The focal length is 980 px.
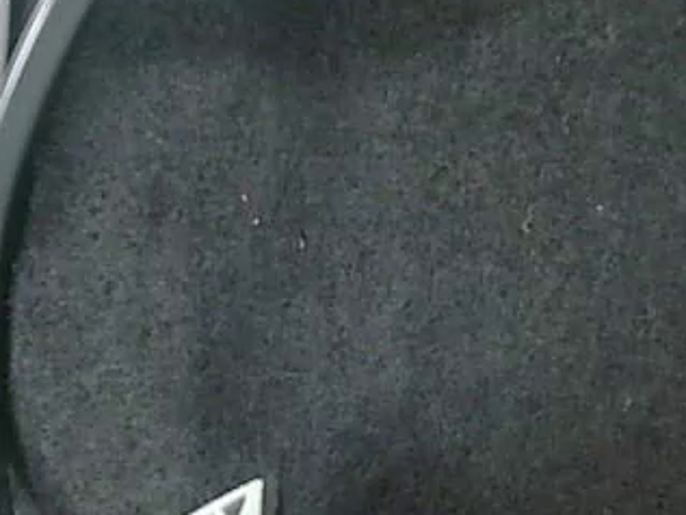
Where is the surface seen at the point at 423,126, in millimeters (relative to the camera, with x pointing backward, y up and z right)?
(-148, 19, 12)

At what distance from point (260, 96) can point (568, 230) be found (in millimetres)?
50

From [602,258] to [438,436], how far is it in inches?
1.36

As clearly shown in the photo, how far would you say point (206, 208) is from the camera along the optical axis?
14.8 centimetres

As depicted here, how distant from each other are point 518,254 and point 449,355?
0.70 inches

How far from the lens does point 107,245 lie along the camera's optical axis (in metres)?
0.15

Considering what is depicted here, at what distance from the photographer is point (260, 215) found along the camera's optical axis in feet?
0.48

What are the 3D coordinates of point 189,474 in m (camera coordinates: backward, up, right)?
(-0.141, -0.032, -0.022)

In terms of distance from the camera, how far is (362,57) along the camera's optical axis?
151mm

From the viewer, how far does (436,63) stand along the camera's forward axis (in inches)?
5.89

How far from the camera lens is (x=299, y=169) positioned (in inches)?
5.83

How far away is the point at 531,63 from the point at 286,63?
0.04 metres

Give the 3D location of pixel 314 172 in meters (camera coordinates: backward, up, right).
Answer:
(-0.148, 0.013, -0.004)

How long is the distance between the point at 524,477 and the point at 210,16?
0.08m

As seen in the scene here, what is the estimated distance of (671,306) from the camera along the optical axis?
13.9 cm

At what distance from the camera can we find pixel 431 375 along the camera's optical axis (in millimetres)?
141

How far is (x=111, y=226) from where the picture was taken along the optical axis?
149mm

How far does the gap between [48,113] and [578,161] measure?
0.08 m
